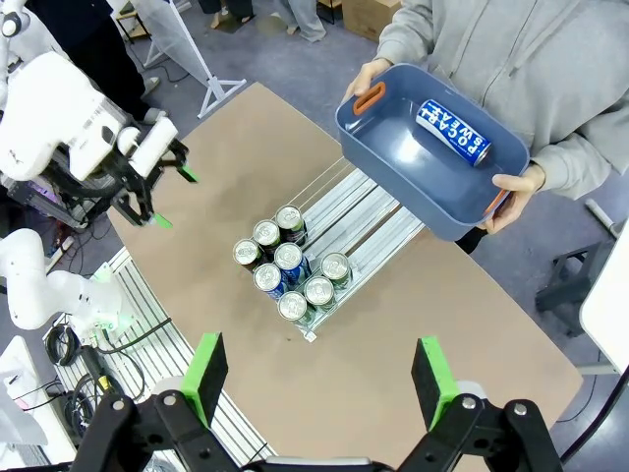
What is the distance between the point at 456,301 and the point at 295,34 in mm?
2250

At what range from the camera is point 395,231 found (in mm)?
772

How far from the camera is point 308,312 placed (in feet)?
2.169

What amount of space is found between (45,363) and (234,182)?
1.895 meters

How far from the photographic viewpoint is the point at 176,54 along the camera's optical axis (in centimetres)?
204.3

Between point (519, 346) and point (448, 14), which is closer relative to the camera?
point (448, 14)

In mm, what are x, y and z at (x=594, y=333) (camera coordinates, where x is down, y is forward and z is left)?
(212, 634, -668)

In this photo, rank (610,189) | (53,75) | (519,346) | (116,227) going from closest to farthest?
(53,75), (519,346), (116,227), (610,189)

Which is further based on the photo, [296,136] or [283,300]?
[296,136]

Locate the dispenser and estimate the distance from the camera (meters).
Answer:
[364,206], 0.800 meters

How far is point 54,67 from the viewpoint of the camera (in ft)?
1.027

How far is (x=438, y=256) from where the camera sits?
747 mm

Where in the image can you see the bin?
(393, 157)

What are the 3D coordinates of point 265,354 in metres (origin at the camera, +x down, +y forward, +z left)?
(0.235, 0.732, 0.103)

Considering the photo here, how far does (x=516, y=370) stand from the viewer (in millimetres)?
644

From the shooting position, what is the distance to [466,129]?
54.9 cm

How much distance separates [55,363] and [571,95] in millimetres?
1494

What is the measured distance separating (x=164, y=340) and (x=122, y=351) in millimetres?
155

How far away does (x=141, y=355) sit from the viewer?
0.902 metres
